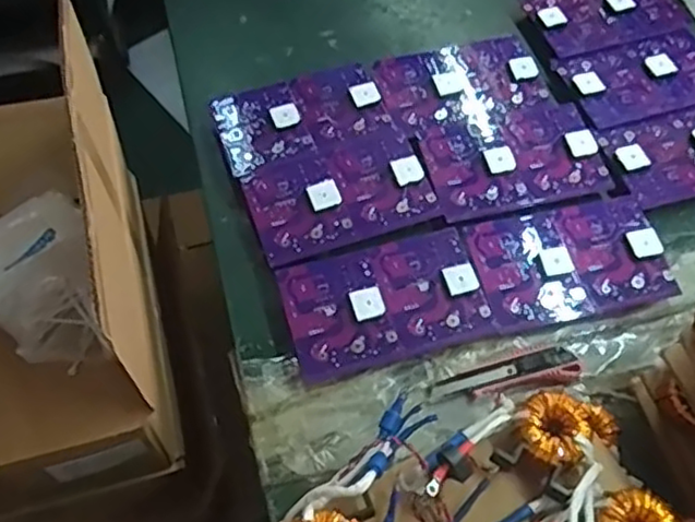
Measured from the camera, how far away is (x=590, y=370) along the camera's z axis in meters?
0.707

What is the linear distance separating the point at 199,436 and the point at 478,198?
0.457m

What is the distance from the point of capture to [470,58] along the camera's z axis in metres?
0.894

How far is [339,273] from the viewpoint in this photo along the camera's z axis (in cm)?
73.6

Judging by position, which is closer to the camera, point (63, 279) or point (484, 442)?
point (484, 442)

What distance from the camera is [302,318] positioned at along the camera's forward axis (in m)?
0.709

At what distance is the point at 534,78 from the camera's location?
0.875m

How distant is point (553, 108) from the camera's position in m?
0.852

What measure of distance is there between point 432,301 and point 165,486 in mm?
439

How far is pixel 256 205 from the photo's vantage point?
0.792 meters

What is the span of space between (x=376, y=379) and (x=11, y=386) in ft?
1.122

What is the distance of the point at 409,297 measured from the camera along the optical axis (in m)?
0.722

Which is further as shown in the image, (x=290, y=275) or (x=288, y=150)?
(x=288, y=150)

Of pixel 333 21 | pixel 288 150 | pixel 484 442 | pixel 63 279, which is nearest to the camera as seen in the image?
pixel 484 442

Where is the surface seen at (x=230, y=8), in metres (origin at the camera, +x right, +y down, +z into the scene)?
(-0.161, -0.349, 0.974)

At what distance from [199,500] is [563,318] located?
516 mm

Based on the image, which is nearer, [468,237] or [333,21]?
[468,237]

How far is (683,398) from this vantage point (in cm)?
60.9

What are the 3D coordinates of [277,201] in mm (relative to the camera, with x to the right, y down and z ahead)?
(-77, -66, 783)

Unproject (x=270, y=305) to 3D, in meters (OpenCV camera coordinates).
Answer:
(-0.081, 0.046, 0.738)

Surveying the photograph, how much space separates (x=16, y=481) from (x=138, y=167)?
1524 millimetres

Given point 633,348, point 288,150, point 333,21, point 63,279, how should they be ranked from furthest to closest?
point 333,21
point 288,150
point 633,348
point 63,279

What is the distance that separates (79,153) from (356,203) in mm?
300
